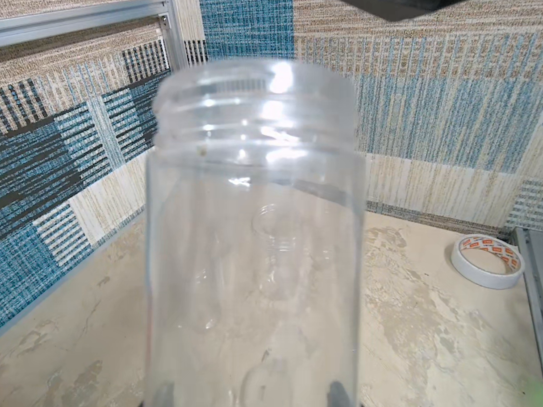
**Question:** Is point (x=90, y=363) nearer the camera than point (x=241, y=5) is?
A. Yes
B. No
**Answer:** A.

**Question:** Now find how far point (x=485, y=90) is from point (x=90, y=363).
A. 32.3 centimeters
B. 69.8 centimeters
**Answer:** B.

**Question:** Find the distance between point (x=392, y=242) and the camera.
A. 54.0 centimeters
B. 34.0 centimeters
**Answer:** A.

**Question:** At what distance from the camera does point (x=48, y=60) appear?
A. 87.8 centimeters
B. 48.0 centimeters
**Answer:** B.

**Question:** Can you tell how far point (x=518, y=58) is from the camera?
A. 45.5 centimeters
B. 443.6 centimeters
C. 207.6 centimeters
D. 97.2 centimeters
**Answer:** A.

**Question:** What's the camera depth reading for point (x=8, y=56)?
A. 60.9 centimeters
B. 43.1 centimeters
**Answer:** B.

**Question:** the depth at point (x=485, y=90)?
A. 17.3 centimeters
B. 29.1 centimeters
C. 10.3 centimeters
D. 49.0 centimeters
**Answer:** D.

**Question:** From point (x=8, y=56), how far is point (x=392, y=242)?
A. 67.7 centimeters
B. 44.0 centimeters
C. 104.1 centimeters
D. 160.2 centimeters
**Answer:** A.

